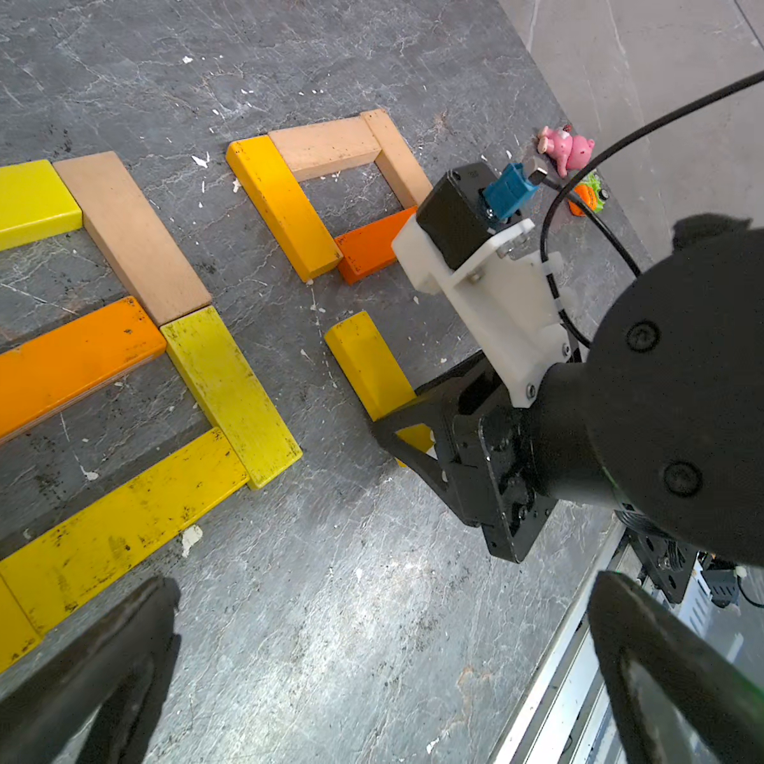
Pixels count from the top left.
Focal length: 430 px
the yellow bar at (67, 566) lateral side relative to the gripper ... left
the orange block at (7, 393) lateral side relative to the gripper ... left
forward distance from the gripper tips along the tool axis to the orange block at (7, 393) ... 9 centimetres
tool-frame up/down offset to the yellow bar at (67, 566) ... down 5 centimetres
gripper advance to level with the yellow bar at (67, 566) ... 5 centimetres
